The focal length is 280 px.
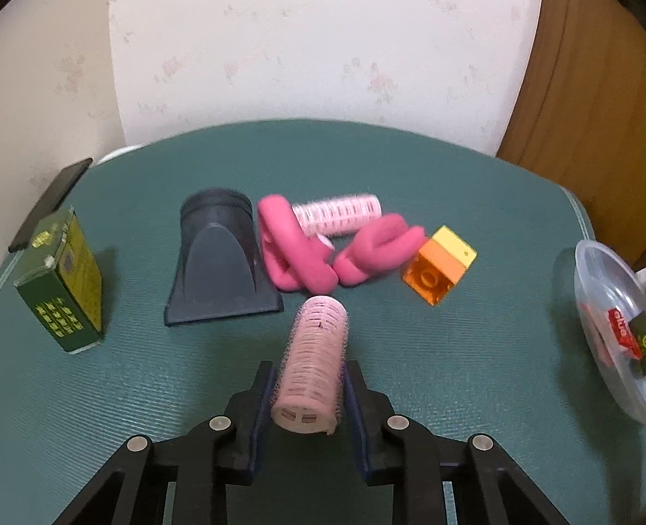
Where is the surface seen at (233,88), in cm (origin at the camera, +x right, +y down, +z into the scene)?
(-15.9, -32.8, 43.7)

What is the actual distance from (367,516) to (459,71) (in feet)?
2.130

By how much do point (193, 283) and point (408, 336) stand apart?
0.434 ft

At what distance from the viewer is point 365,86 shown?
1.499ft

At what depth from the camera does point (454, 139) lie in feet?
1.756

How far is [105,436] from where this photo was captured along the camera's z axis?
9.6 centimetres

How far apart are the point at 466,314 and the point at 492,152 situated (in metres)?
0.562

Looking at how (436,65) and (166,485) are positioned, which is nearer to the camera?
(166,485)

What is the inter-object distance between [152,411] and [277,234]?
11.6 cm

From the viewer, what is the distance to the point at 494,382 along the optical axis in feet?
0.478

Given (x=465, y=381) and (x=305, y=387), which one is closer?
(x=305, y=387)

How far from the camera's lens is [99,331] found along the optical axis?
13.2 centimetres

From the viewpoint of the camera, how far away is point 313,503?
9.5cm

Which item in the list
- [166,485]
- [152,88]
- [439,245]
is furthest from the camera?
[152,88]

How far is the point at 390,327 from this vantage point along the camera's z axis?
0.168 metres

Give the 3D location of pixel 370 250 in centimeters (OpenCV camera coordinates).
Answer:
(2.6, -0.7, 15.8)

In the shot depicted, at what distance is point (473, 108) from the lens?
47.8 centimetres

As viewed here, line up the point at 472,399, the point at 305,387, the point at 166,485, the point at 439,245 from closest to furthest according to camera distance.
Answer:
the point at 166,485 < the point at 305,387 < the point at 472,399 < the point at 439,245

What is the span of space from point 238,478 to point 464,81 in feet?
2.130

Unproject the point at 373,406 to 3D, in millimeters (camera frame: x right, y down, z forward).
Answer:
(18, 48, 87)

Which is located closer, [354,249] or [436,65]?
[354,249]

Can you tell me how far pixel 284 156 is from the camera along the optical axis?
0.823ft

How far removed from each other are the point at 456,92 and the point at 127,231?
1.962 feet
